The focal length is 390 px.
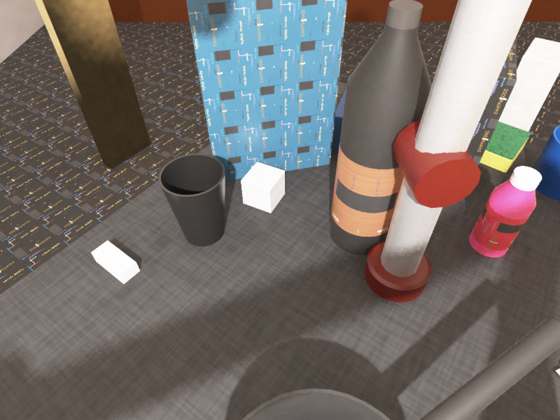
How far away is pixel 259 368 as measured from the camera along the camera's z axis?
0.439 metres

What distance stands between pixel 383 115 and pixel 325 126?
0.243m

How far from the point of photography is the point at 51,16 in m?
1.576

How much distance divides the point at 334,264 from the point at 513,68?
0.338 meters

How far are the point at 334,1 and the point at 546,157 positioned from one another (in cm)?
40.6

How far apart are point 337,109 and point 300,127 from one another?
10.1 cm

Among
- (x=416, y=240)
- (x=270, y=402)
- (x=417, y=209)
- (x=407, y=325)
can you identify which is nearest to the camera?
(x=270, y=402)

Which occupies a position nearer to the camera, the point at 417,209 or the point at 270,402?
the point at 270,402

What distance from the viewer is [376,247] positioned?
1.681ft

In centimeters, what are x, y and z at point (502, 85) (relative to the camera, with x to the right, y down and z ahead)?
(27.5, -15.5, 48.7)

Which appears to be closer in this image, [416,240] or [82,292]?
[416,240]

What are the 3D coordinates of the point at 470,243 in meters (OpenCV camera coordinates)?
(0.271, 0.048, 0.560)

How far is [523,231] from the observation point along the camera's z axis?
0.575 meters

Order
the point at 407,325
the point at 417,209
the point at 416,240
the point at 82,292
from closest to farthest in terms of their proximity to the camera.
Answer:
the point at 417,209 → the point at 416,240 → the point at 407,325 → the point at 82,292

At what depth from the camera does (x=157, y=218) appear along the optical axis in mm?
600

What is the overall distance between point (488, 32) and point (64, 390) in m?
0.515

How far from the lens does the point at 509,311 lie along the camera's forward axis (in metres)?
0.485

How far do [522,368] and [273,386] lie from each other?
0.781ft

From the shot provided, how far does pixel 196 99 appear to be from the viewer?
2.649 meters

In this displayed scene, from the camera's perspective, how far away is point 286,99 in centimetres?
57.6

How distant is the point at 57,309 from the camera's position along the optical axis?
0.492 metres

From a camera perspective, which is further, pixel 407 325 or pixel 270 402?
pixel 407 325

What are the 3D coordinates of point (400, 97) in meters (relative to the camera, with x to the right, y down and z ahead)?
(0.115, -0.108, 0.378)
